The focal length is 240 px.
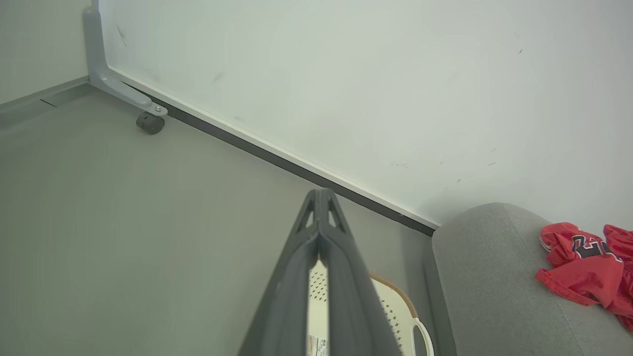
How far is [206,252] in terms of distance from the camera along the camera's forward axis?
50.4 cm

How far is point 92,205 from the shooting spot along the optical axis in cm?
45.2

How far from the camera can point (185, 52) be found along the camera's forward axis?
573 mm

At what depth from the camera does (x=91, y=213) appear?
0.443m

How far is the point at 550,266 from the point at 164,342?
72.7cm

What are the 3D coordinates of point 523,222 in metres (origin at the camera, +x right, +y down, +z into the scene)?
(0.475, 0.080, 0.534)

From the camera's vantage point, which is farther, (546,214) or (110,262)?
(546,214)

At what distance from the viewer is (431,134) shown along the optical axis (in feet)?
2.081

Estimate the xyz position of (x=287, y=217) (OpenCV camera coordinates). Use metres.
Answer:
(-0.086, 0.082, 0.659)

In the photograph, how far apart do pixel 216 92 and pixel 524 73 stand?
74.8cm

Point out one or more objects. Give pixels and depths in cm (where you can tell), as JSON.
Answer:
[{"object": "seat", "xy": [484, 277], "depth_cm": 50.9}, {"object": "basket", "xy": [395, 316]}]

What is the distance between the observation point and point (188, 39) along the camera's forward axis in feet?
1.814

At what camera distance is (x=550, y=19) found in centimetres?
44.4

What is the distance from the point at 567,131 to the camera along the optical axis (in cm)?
57.7

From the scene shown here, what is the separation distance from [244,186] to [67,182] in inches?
14.55

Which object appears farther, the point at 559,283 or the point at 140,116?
the point at 140,116

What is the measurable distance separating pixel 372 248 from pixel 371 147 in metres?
0.306
